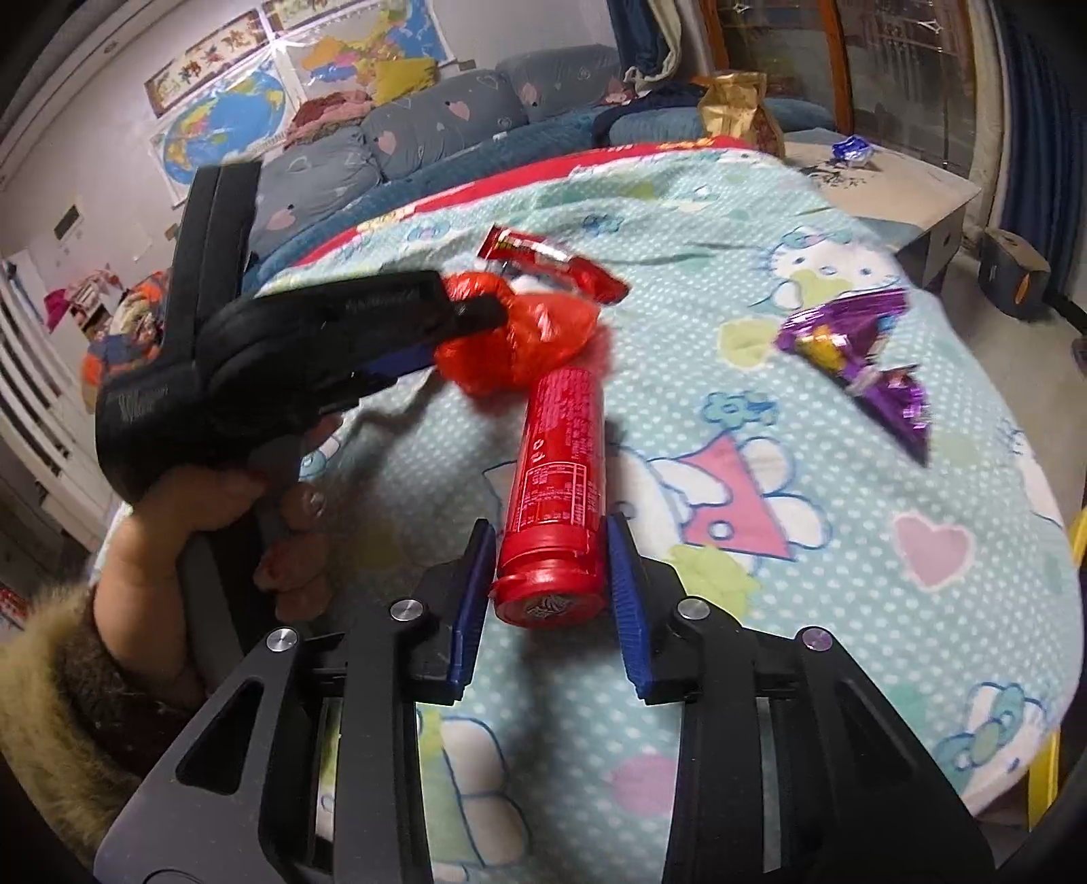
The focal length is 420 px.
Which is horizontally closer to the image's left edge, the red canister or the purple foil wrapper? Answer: the red canister
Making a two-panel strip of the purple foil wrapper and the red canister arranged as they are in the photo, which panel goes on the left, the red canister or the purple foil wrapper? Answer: the red canister
